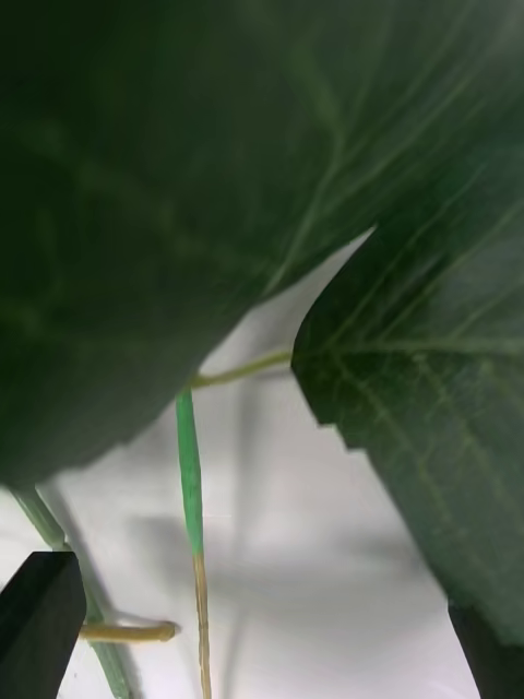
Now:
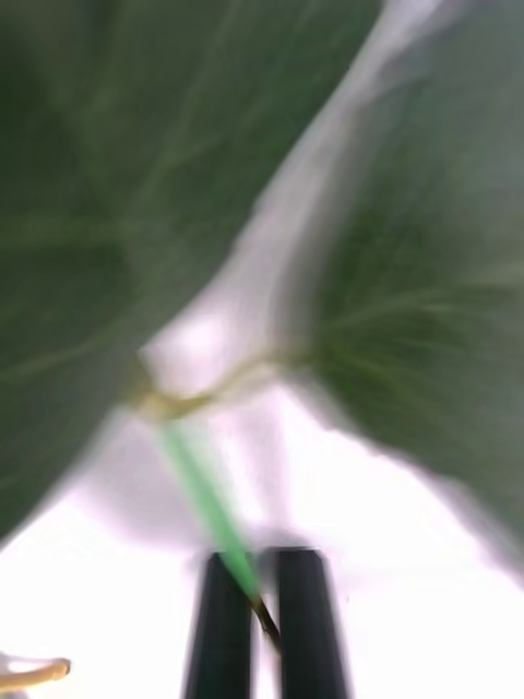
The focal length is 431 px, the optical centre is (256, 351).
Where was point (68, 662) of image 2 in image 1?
[173, 625]
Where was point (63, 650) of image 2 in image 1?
[172, 612]
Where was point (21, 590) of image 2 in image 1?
[147, 550]
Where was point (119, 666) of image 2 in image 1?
[220, 635]
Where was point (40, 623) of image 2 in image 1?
[158, 583]
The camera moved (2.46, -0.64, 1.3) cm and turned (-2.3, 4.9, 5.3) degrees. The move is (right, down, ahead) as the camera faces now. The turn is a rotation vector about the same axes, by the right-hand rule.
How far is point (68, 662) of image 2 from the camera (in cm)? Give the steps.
Match in image 1: (173, 625)
Lens distortion: too large to triangulate
Estimated depth ≈ 12.1 cm
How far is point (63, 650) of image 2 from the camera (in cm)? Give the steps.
Match in image 1: (172, 612)
Lens distortion: too large to triangulate
Estimated depth ≈ 12.0 cm
